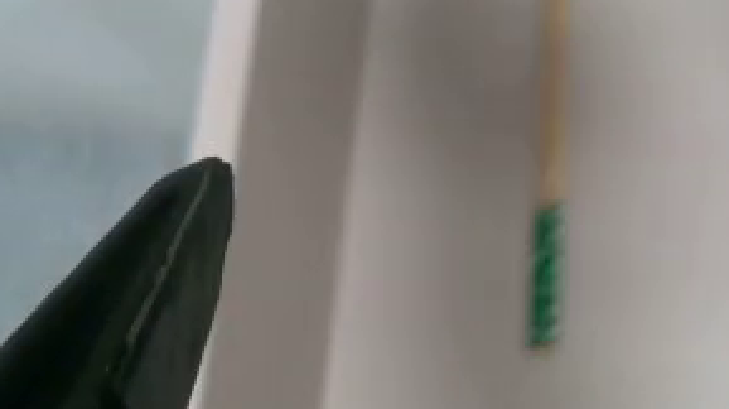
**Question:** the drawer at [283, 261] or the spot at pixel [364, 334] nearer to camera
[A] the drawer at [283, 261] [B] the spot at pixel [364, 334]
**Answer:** [A]

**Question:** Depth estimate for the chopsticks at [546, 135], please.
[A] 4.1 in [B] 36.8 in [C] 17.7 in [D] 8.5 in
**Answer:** [C]

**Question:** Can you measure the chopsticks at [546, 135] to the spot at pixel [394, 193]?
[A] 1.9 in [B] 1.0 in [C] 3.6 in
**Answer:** [C]

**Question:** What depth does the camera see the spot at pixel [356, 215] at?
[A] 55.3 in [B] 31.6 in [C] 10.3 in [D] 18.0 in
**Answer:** [D]

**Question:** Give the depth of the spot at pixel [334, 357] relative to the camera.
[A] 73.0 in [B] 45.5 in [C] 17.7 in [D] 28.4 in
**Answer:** [C]

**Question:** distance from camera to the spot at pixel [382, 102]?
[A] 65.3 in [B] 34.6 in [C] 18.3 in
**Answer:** [C]

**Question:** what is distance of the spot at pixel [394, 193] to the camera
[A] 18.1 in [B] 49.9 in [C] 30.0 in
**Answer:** [A]

